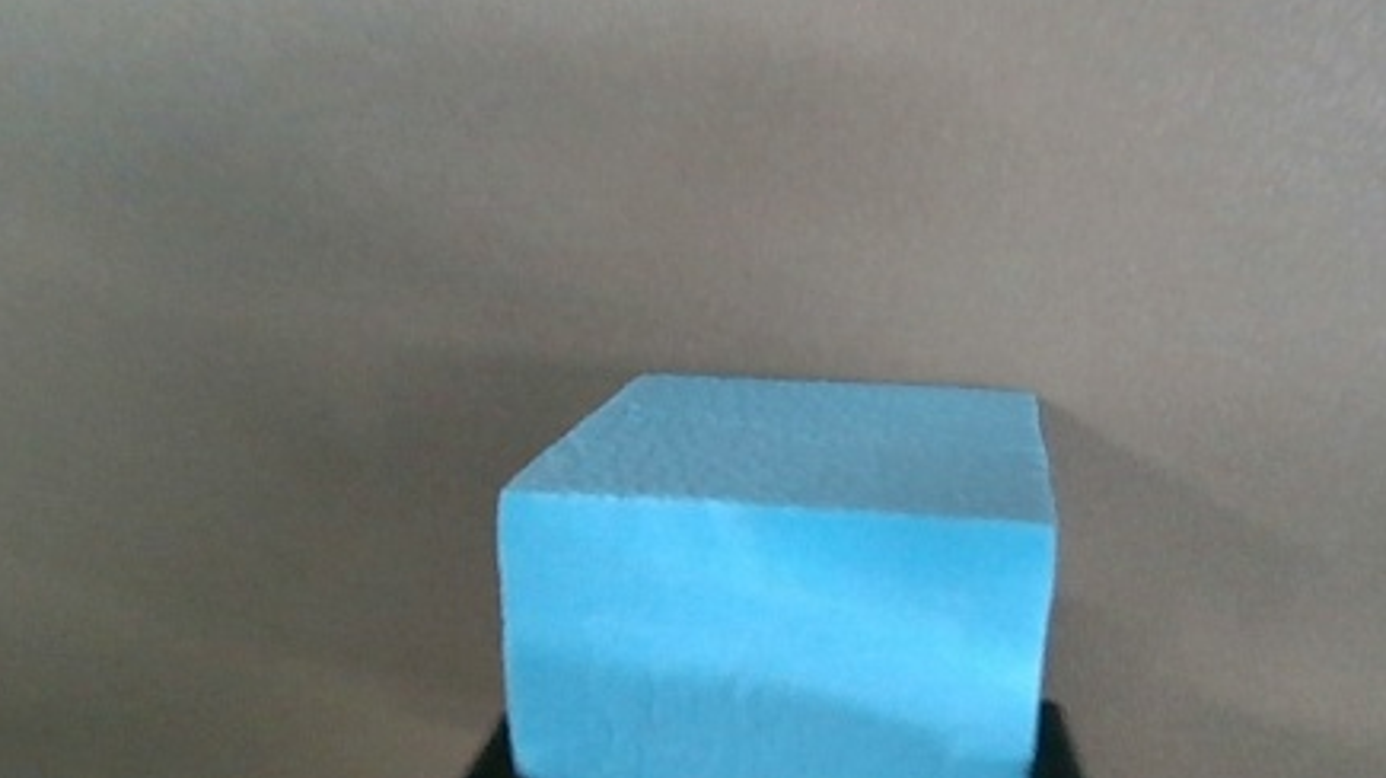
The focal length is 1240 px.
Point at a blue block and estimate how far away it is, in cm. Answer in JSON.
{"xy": [782, 585], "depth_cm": 13.1}
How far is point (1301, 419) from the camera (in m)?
0.176
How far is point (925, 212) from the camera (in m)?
0.177
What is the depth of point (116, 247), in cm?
19.0
